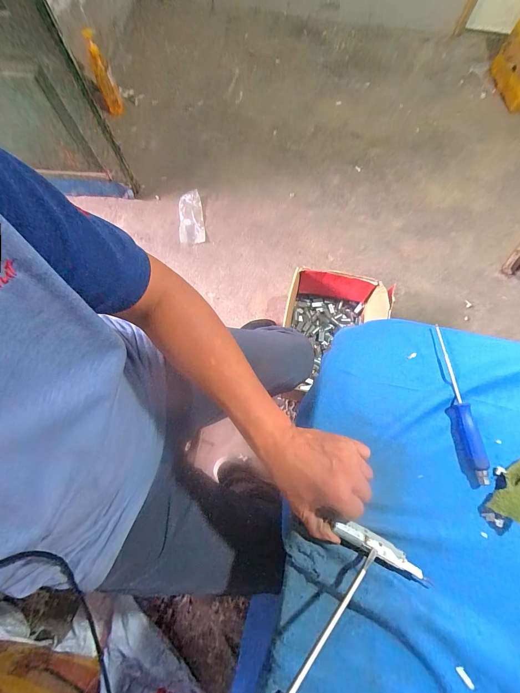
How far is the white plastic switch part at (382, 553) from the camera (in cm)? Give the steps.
Opposite edges: (333, 525), (421, 571)
Physical size ≈ 10.6 cm
Size in the image = sqrt((421 - 333)^2 + (571 - 525)^2) = 99 px
Focal length ≈ 310 px
Distance = focal length * physical size / size in the image = 310 * 10.6 / 99 = 33.2 cm
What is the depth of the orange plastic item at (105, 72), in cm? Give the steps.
Opposite edges: (83, 29), (120, 115)
Physical size ≈ 38.5 cm
Size in the image = sqrt((120 - 83)^2 + (115 - 29)^2) = 94 px
Distance = focal length * physical size / size in the image = 310 * 38.5 / 94 = 127.0 cm
